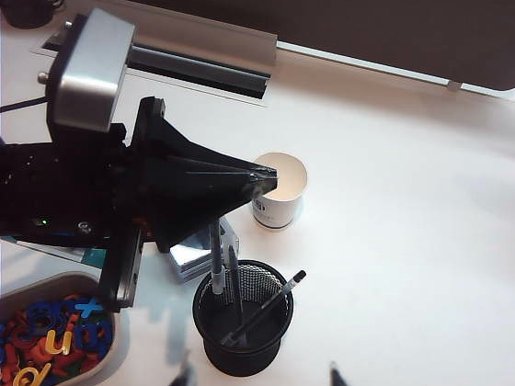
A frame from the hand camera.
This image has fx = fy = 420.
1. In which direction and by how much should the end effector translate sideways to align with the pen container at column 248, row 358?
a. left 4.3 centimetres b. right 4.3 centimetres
a.
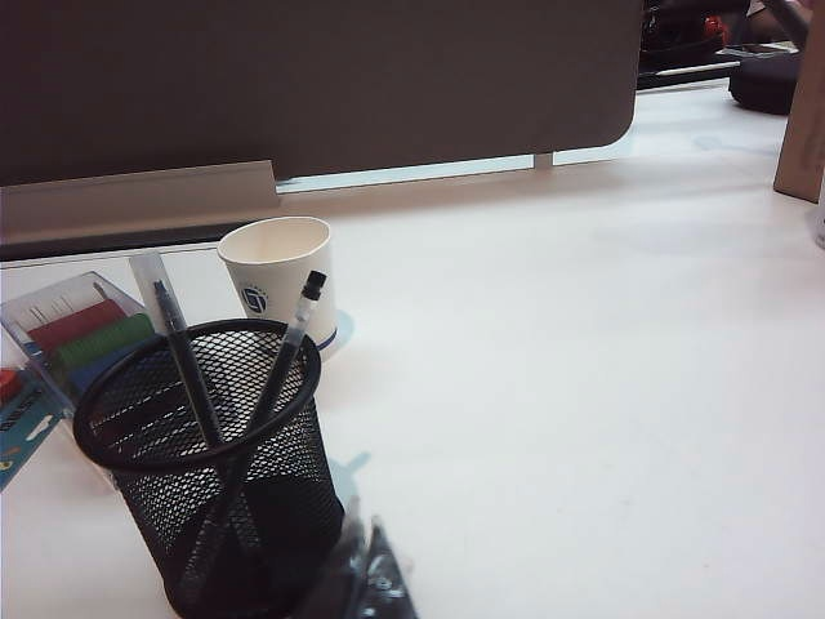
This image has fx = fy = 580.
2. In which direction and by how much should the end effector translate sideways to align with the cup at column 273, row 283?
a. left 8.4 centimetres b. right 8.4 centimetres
a.
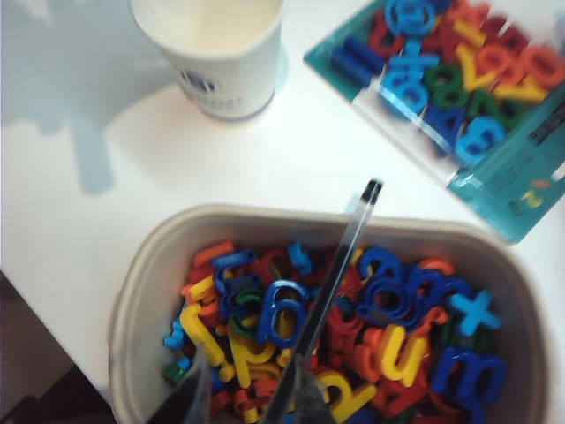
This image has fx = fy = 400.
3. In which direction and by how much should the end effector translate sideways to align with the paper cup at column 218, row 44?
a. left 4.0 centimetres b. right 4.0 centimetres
a.
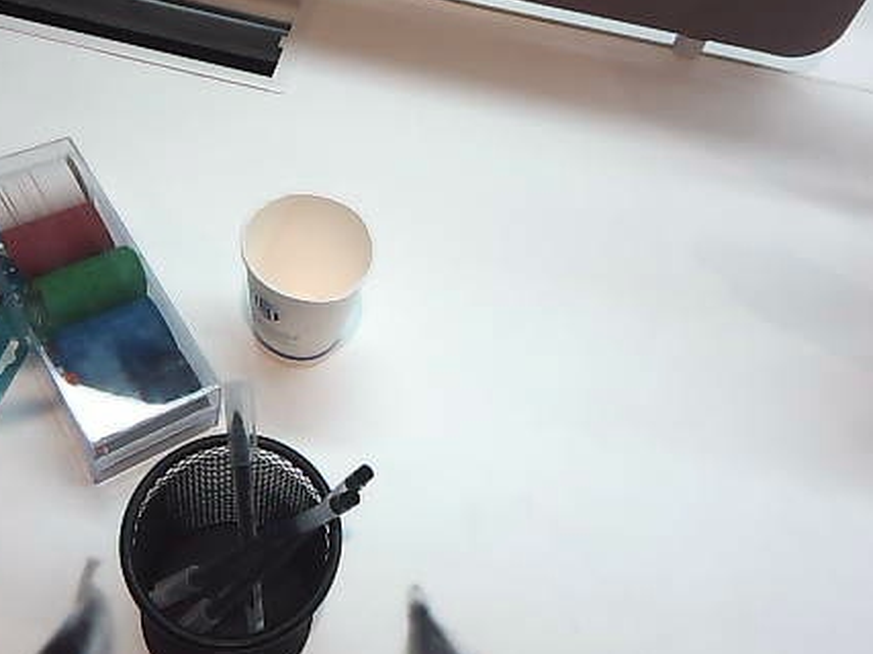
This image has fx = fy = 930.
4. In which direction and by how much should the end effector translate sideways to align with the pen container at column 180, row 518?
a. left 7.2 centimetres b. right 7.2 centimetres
a.
